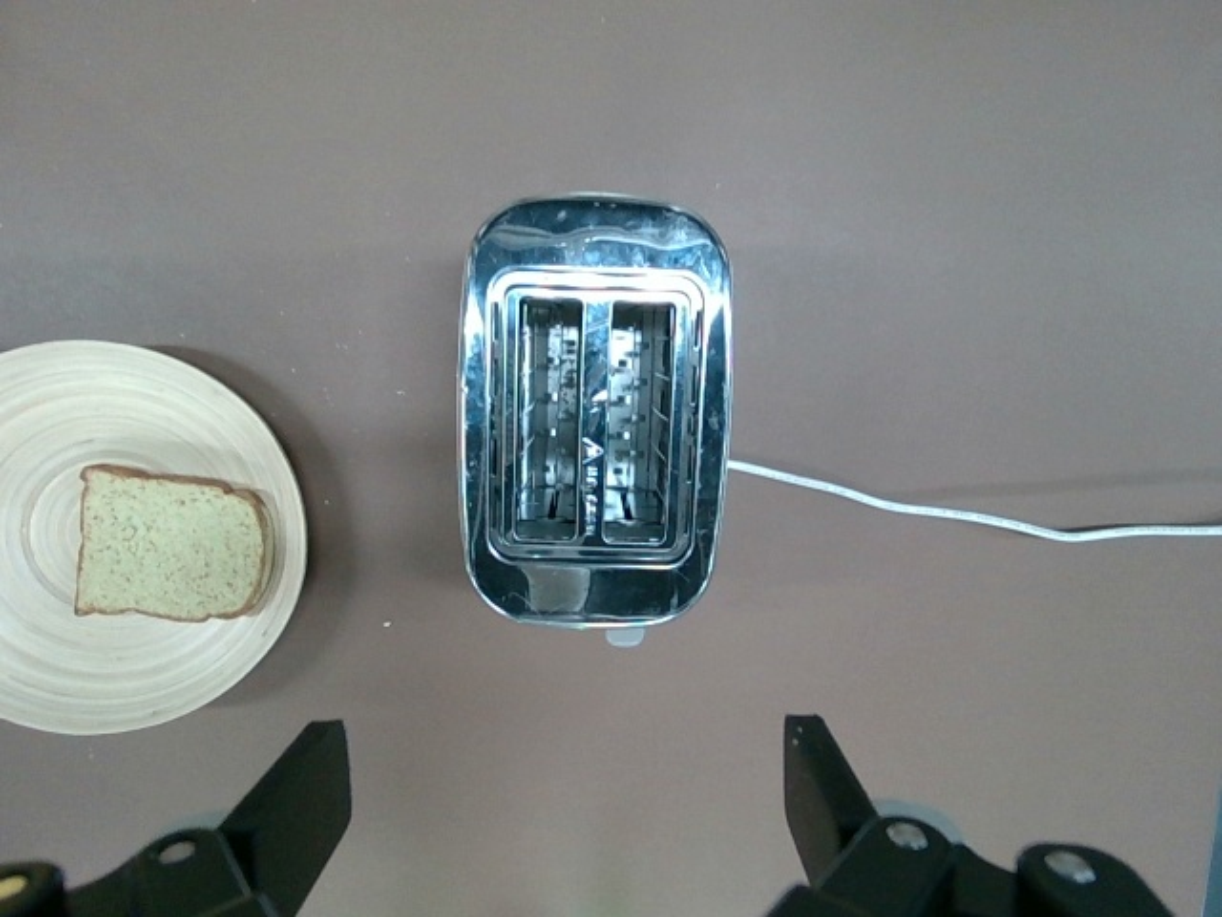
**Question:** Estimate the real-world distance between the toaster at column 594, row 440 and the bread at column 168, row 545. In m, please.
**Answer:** Roughly 0.381 m.

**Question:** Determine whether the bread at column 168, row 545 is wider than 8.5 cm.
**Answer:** Yes

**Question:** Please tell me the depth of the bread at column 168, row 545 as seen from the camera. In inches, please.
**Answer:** It's about 22.7 in away.

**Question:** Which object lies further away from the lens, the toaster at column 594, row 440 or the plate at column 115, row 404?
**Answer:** the plate

